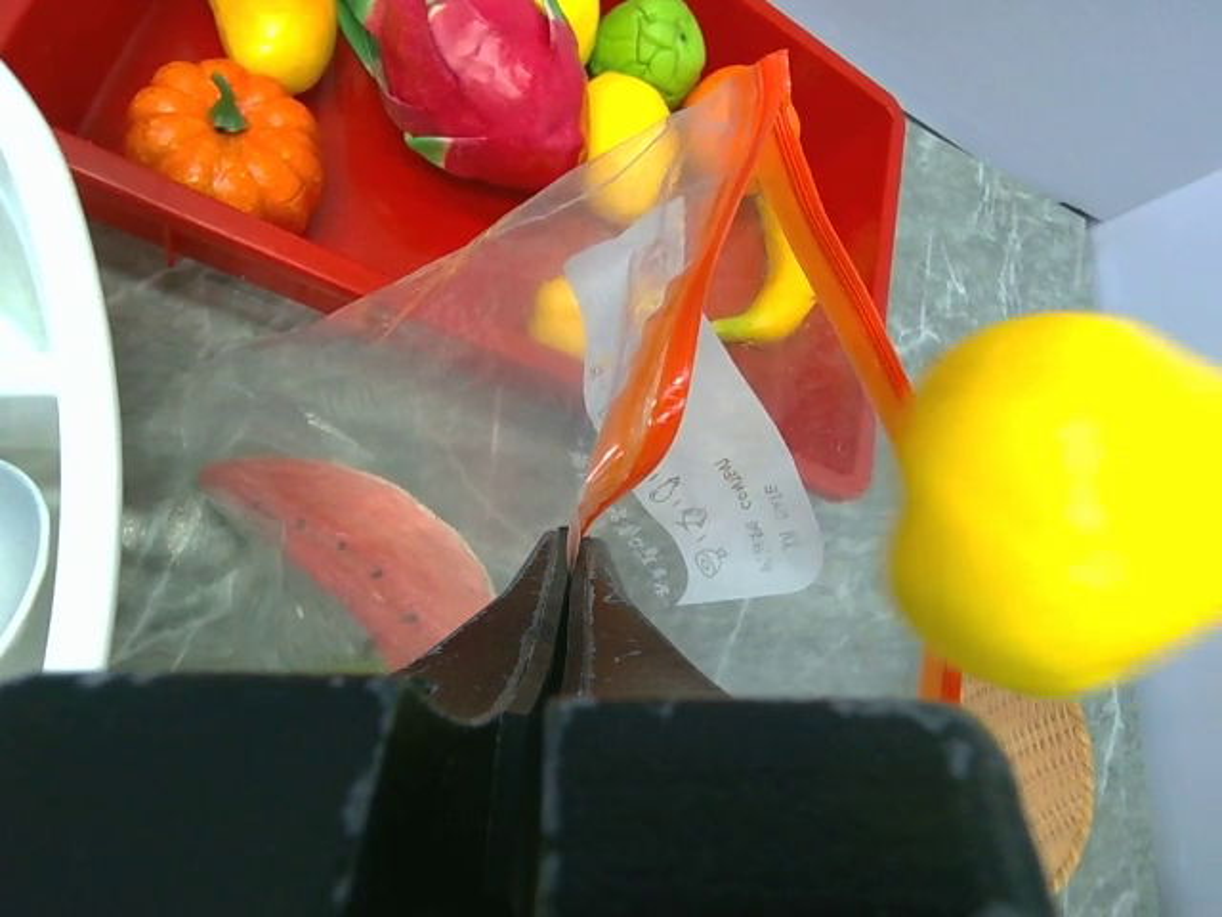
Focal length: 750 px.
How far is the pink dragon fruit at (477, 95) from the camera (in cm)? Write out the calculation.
Physical span ≈ 9.8 cm
Edge pixels: (384, 95), (585, 95)
Apparent span = 585 - 384 = 201 px
Distance from the camera = focal length × physical span / apparent span = 750 × 9.8 / 201 = 36.6 cm
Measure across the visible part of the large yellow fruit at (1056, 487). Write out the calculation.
Physical span ≈ 7.1 cm
Edge pixels: (1056, 314), (1056, 694)
Apparent span = 694 - 314 = 380 px
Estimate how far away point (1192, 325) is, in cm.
68.8
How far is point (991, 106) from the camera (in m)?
0.639
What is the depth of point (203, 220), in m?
0.278
